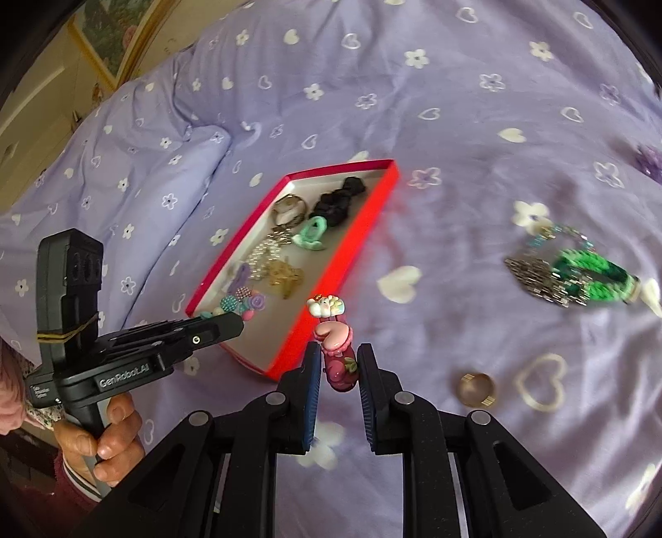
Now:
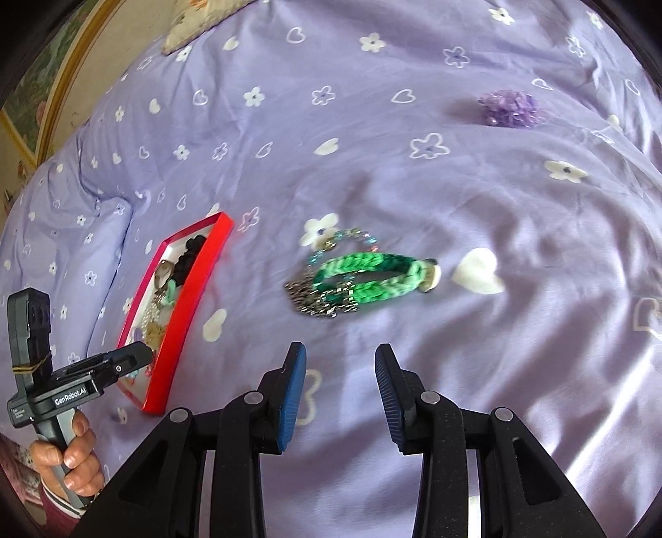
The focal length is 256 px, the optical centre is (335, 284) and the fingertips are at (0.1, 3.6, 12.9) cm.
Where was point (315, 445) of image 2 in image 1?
[561, 432]
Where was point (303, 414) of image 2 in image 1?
[552, 398]
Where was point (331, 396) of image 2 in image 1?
[573, 382]
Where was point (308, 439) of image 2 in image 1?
[556, 425]
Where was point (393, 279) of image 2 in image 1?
[615, 285]
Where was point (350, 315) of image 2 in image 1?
[580, 307]
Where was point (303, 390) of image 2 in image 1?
[542, 375]
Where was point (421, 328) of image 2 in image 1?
[626, 333]
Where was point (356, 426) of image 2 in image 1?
[593, 412]
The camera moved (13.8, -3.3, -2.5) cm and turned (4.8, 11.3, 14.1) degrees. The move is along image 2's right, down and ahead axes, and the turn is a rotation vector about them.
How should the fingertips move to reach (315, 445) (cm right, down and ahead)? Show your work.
In image 1: (561, 432)
Lens distortion: too large to triangulate
Estimated depth ≈ 12.7 cm
Right of the camera ≈ -1.2 cm
Down from the camera ≈ 9.3 cm
From the fingertips = (right, down, depth) - fingertips = (-1.2, 9.3, 12.7) - (0.1, 3.6, 12.9) = (-1.3, 5.7, -0.2) cm
Would closing now pinch that exact spot? no
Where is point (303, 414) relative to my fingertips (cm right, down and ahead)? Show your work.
In image 1: (552, 398)
Lens distortion: too large to triangulate
Estimated depth ≈ 14.4 cm
Right of the camera ≈ -2.0 cm
Down from the camera ≈ 8.0 cm
From the fingertips = (right, down, depth) - fingertips = (-2.0, 8.0, 14.4) - (0.1, 3.6, 12.9) = (-2.1, 4.4, 1.5) cm
Would closing now pinch that exact spot? no
